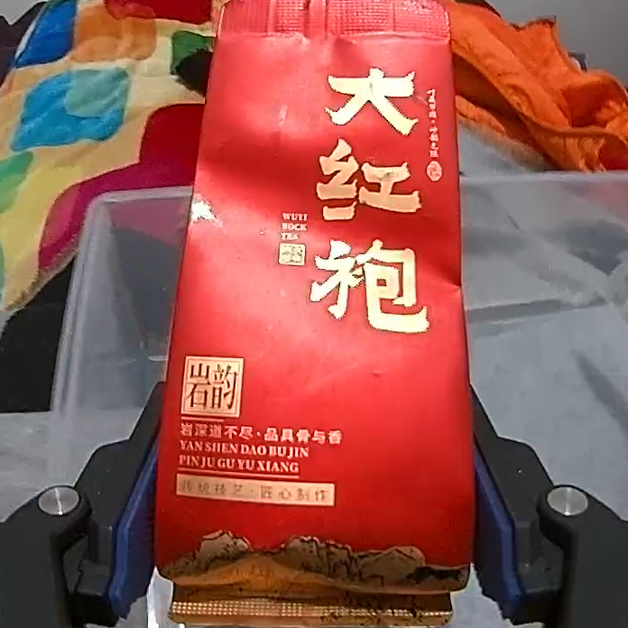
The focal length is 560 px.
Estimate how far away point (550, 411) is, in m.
0.21
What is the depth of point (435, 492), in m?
0.08
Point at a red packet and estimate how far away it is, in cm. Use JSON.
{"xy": [317, 462], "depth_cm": 8.5}
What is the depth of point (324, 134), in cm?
10.7
